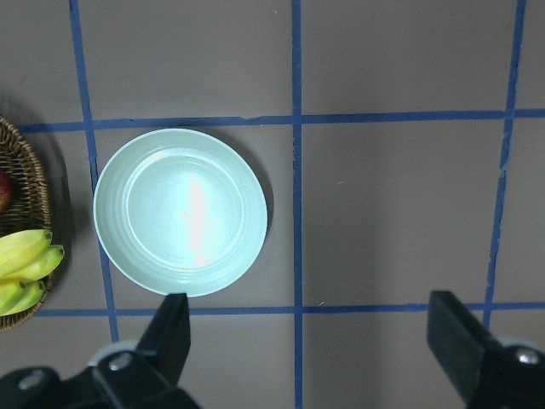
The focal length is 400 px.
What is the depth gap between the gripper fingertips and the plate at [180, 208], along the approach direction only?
307 millimetres.
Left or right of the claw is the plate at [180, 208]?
Left, that's it.
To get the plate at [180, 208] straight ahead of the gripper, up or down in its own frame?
Go down.
